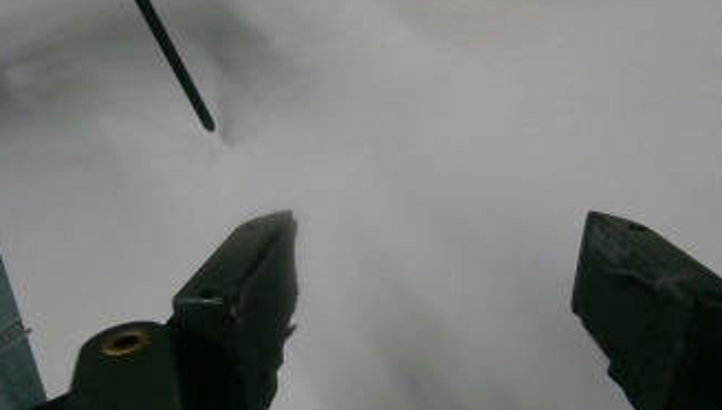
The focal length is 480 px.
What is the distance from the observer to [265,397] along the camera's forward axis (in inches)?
3.13

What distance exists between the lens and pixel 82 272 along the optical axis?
0.22m

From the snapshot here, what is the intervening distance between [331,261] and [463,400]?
77 millimetres

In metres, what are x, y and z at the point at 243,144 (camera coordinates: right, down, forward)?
(-0.060, -0.031, 0.253)

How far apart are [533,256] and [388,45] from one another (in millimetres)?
158

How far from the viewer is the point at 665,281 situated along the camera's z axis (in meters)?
0.07

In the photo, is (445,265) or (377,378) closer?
(377,378)

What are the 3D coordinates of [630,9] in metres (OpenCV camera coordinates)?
(0.152, -0.110, 0.264)

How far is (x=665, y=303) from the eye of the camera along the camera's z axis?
71 mm

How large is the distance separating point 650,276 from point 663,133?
167 millimetres

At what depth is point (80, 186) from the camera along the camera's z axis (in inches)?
10.10

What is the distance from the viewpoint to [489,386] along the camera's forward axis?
158 millimetres

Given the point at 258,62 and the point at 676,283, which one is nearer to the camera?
the point at 676,283

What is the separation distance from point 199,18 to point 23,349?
243 millimetres

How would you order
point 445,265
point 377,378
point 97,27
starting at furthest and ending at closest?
point 97,27 → point 445,265 → point 377,378

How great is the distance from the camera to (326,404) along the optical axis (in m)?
0.17

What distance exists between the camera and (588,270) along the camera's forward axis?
0.312 ft

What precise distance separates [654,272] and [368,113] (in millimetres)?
190

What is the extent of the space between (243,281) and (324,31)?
0.838 ft

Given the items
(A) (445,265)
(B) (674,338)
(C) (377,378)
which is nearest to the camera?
(B) (674,338)

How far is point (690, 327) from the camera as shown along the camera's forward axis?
65 millimetres

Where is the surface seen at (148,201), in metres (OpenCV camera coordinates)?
(-0.104, -0.001, 0.241)

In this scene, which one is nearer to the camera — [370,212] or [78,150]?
[370,212]
